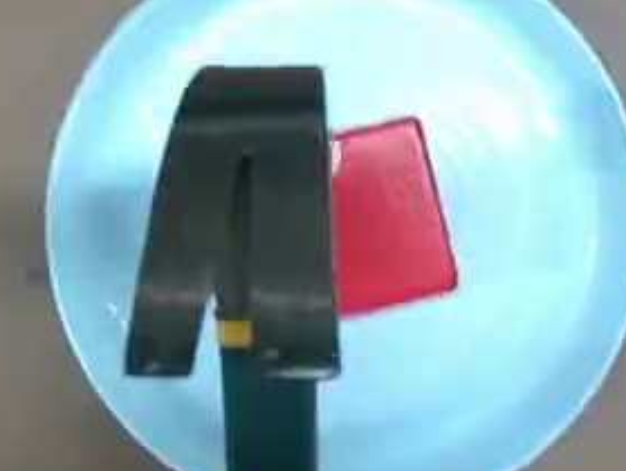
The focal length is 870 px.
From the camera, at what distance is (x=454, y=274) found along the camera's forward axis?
235 millimetres

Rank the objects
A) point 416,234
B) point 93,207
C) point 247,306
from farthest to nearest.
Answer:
point 93,207, point 416,234, point 247,306

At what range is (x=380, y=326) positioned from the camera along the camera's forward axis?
0.284 m

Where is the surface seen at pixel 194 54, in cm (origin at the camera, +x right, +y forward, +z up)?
(-3.7, 27.4, 5.6)

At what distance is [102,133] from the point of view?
0.270 meters

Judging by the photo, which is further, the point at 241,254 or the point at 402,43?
the point at 402,43

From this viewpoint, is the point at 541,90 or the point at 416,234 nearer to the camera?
the point at 416,234

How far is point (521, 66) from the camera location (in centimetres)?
27.4

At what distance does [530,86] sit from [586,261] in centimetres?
5.9

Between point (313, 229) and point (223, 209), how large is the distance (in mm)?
12

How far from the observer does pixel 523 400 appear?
28.0cm

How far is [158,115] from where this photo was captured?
0.274 metres

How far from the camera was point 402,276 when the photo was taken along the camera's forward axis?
233 millimetres

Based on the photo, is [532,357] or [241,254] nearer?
[241,254]

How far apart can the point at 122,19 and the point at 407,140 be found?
0.351 ft

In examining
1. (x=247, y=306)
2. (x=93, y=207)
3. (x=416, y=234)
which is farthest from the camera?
(x=93, y=207)

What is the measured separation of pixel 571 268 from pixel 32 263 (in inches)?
6.90

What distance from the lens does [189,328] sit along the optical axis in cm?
10.0

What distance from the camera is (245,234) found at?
4.33 inches

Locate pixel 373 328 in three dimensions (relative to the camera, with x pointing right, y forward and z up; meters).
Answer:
(0.020, 0.284, -0.031)

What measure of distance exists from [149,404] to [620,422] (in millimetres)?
158

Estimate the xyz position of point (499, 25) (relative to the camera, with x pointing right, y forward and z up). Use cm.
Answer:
(5.8, 27.2, 6.5)

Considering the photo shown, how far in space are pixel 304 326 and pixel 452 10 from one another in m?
0.194
